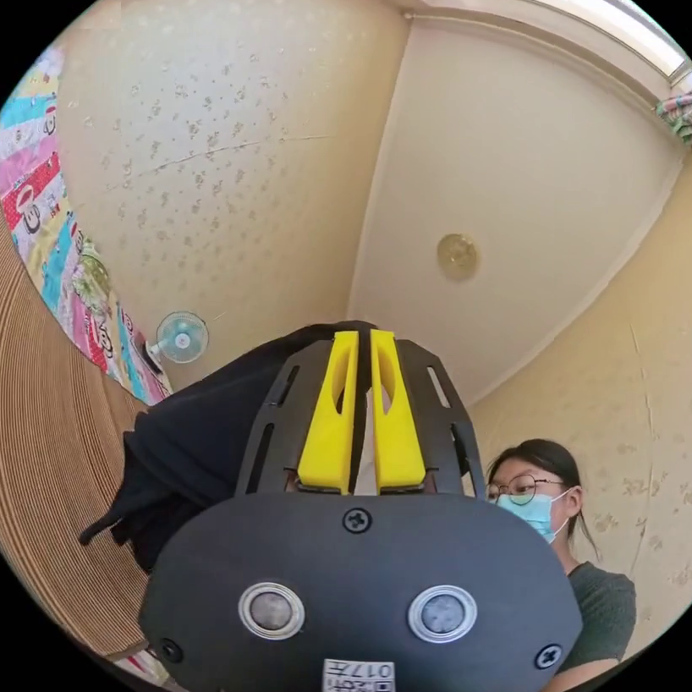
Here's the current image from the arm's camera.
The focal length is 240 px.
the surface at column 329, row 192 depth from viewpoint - 2.10 meters.
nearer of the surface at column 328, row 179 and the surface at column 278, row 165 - The surface at column 278, row 165.
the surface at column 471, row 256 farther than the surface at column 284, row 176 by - 0.47 meters.
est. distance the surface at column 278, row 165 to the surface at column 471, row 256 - 2.02 meters.
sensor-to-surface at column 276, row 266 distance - 2.38 meters.
